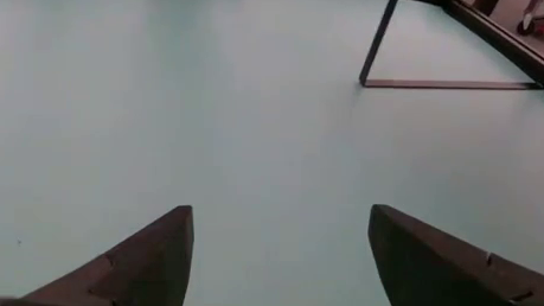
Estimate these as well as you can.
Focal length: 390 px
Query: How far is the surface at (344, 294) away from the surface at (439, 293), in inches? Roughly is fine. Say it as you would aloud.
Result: five inches
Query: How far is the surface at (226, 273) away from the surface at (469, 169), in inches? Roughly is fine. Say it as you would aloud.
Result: eight inches
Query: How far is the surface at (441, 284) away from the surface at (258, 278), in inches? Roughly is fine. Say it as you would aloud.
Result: five inches
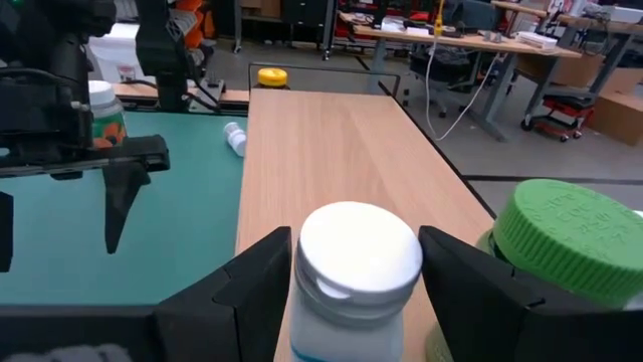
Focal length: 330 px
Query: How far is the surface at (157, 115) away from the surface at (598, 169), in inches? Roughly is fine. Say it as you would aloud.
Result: one hundred twenty-seven inches
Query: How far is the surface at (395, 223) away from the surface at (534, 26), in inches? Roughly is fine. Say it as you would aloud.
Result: one hundred forty-six inches
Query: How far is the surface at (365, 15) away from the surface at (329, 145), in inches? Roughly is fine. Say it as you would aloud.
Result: ninety-four inches
